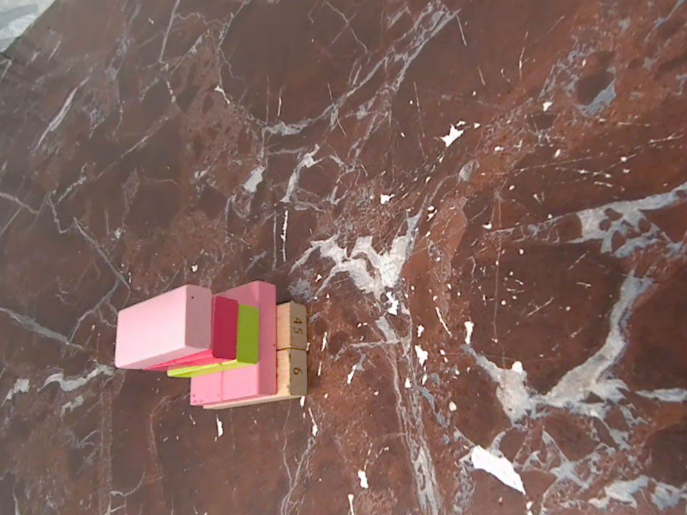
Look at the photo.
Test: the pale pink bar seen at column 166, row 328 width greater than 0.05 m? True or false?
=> False
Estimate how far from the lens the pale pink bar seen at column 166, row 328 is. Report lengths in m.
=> 0.248
